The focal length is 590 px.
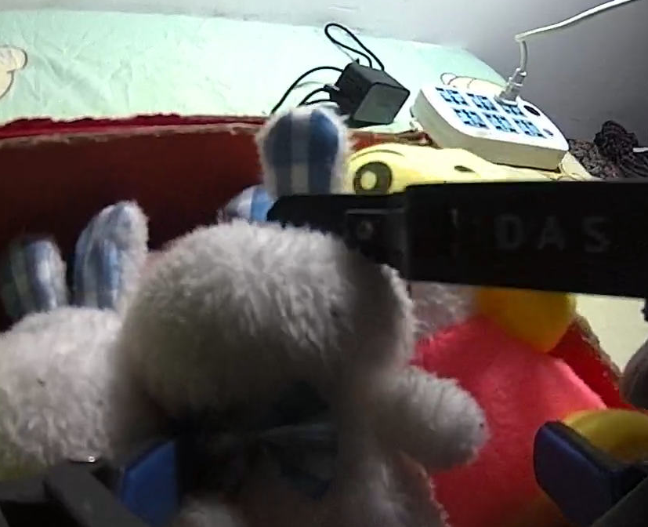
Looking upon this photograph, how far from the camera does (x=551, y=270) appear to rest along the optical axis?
0.288 ft

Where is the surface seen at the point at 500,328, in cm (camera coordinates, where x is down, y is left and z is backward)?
(2.2, -6.1, -19.4)

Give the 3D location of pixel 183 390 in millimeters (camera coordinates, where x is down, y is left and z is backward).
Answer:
(29, 33, -131)

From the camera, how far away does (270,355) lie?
0.127 meters

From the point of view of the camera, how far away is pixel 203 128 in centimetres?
21.7

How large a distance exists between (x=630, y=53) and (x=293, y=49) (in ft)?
2.305

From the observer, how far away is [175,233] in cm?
24.0

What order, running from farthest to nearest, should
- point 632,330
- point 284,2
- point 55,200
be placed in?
point 284,2 > point 632,330 > point 55,200

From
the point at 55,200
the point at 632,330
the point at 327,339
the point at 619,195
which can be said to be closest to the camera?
the point at 619,195

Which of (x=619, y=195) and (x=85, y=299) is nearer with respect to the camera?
(x=619, y=195)

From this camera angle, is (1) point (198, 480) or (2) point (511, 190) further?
(1) point (198, 480)

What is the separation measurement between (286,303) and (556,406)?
0.108 metres

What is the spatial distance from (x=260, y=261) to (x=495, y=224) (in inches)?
2.29

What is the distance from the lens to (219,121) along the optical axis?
0.737 ft

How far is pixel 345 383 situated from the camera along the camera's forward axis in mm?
129

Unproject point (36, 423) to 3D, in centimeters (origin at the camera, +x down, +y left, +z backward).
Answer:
(3.8, 7.1, -12.7)

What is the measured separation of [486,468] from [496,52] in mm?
800

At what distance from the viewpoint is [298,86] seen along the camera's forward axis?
21.51 inches

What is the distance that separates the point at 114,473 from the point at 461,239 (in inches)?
2.99

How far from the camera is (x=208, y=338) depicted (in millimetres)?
128

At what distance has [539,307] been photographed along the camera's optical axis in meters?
0.189

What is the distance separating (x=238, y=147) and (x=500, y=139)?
1.273ft

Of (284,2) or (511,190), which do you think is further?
(284,2)
